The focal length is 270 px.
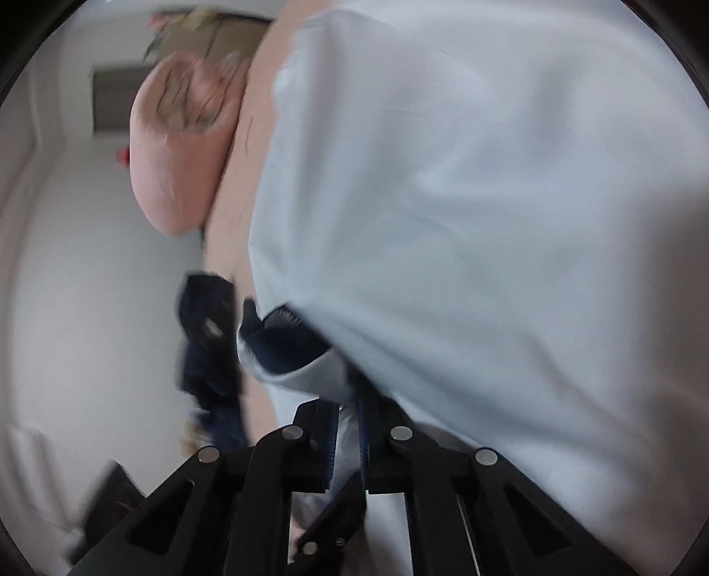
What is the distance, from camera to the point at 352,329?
106 mm

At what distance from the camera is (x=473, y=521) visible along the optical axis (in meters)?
0.053

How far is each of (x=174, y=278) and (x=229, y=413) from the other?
1935mm

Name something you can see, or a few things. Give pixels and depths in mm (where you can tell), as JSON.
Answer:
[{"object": "white garment", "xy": [488, 199]}, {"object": "pink duvet", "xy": [177, 154], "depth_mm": 556}]

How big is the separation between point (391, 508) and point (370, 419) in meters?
0.041

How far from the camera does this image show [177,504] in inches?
1.80

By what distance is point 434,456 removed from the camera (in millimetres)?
68

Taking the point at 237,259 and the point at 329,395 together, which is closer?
the point at 329,395

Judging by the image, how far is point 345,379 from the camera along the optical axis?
4.38 inches

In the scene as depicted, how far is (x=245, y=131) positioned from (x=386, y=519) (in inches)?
24.15

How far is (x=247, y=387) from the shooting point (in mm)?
293

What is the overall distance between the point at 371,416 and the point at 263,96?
497 mm

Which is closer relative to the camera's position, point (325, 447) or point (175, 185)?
point (325, 447)

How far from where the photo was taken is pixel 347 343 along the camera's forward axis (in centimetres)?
10.8

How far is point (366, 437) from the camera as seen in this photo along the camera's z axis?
0.268ft

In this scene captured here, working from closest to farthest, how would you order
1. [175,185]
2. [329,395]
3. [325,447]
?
[325,447], [329,395], [175,185]

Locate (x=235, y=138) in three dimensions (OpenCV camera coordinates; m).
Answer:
(-0.325, -0.473, 0.599)

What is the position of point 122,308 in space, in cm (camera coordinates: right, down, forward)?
(-170.2, -3.0, 150.7)
